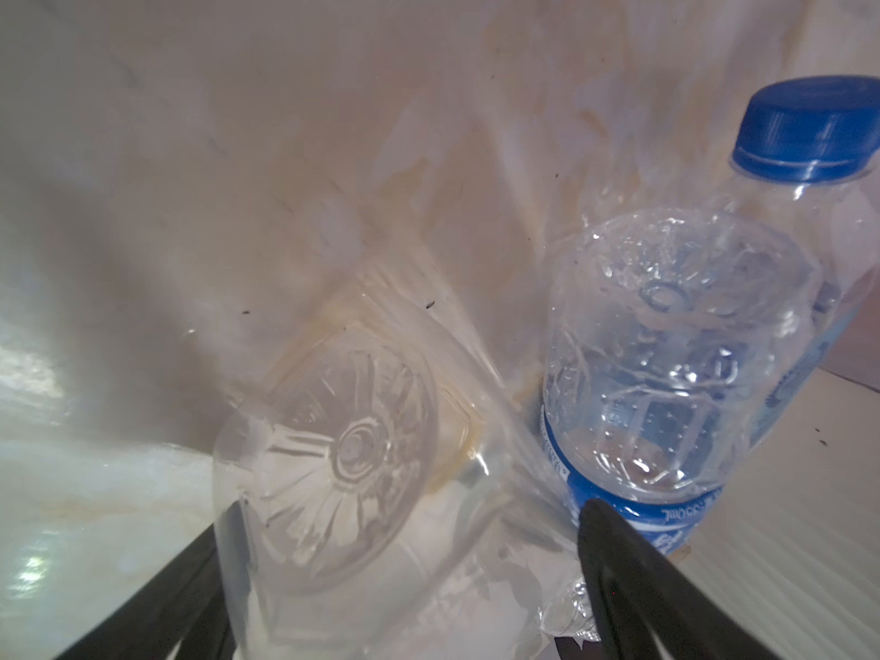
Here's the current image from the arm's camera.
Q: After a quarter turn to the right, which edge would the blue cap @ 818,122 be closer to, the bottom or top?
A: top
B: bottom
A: B
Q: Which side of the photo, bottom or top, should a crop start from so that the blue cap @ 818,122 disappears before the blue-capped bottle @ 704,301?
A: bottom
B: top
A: B
